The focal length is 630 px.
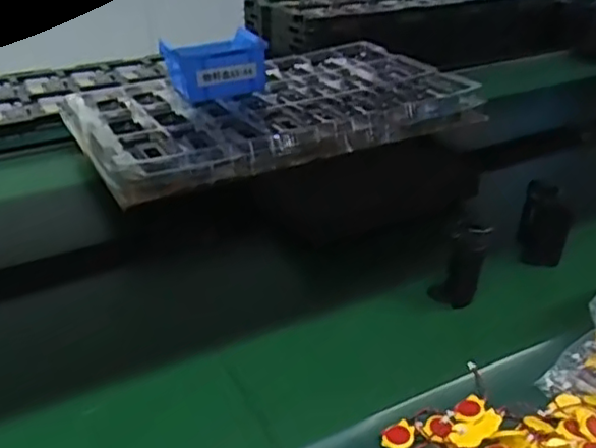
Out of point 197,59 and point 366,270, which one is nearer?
point 366,270

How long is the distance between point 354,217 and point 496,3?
882 millimetres

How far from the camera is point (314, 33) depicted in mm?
1113

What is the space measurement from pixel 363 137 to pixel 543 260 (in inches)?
10.74

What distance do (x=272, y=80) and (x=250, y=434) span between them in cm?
62.4

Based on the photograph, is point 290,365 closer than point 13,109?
Yes

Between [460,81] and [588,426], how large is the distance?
57.2cm

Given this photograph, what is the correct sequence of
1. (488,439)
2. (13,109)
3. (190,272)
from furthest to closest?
(13,109) → (190,272) → (488,439)

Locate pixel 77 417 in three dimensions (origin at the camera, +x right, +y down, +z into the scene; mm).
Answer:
(-157, 138, 452)

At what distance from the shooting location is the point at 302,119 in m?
0.796

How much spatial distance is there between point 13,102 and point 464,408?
0.876 metres

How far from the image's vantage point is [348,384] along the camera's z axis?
0.504m

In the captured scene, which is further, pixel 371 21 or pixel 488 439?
pixel 371 21

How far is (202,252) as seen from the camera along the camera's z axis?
75.3 cm

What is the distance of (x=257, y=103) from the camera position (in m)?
0.873

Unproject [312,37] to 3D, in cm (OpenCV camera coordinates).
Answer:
(2.6, -32.8, 111.5)

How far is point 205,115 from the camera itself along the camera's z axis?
0.818 metres

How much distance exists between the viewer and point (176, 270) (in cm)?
77.4

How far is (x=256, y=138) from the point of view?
734 mm

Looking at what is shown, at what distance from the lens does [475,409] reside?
435 millimetres

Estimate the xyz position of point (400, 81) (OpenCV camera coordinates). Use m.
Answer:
(0.150, -0.208, 0.927)

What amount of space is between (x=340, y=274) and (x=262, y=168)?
0.155m

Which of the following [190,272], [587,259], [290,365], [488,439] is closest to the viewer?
[488,439]
